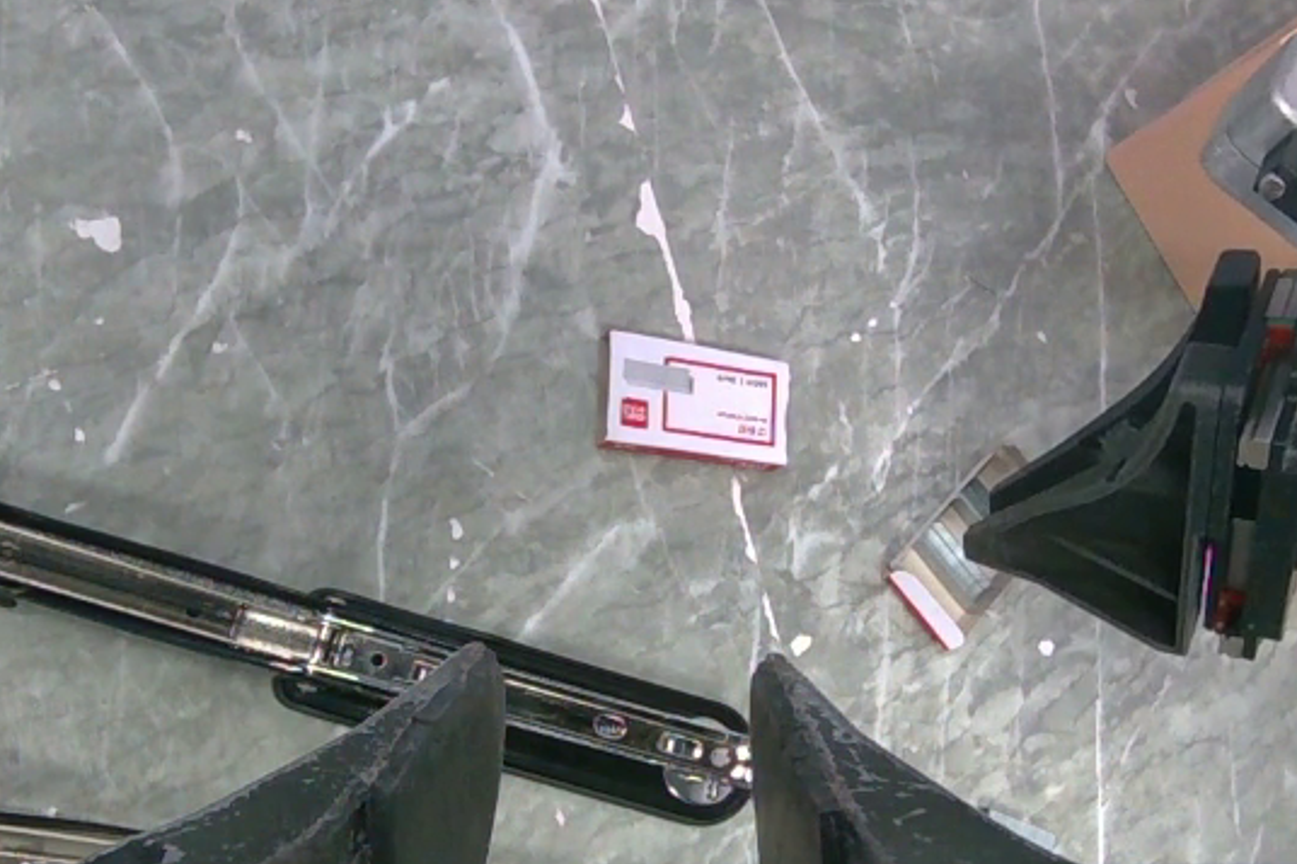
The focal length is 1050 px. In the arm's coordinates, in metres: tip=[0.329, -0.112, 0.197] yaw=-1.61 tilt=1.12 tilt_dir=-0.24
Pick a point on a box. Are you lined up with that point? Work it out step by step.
Box: pixel (695, 398)
Where the gripper would land if lowered vertically: (416, 710)
Error right in the image ≈ 0.087 m
Error up in the image ≈ 0.107 m
Image right, in the arm's axes = (cos(yaw), sin(yaw)) = (cos(-1.61), sin(-1.61)) = (-0.039, -0.999)
Image up, in the arm's axes = (-sin(yaw), cos(yaw)) = (0.999, -0.039)
Move = error right · image right + error up · image up = 0.087 · (-0.039, -0.999) + 0.107 · (0.999, -0.039) = (0.104, -0.091) m
Target = tip + move = (0.329, -0.112) + (0.104, -0.091) = (0.433, -0.203) m
Length of the move = √(0.104² + (-0.091)²) = 0.138 m
Lined up (within 0.02 m)? 0.138 ≥ 0.02, so no
